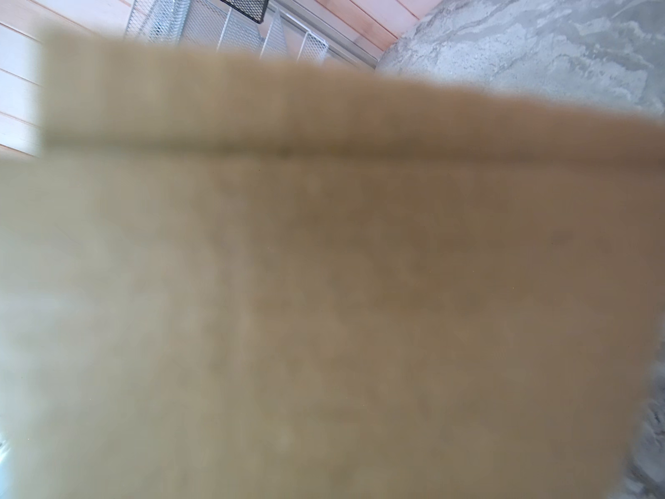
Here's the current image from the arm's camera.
From the viewpoint of this photo, the point at column 638, row 472 is 163mm away.
Taking depth into account, the point at column 25, row 108 and the point at column 407, row 420 are 757mm apart.
Judging by eye, the point at column 606, row 82 is 227mm from the camera.
The camera is separated from the point at column 0, row 86 by 447mm.
Along the camera's viewing axis, the point at column 25, row 108 is 466mm out.
Of the point at column 407, row 420 and the point at column 644, row 468, the lower depth value goes to the point at column 407, row 420.
From where the picture was taken, the point at column 21, row 110 is about 465mm away.
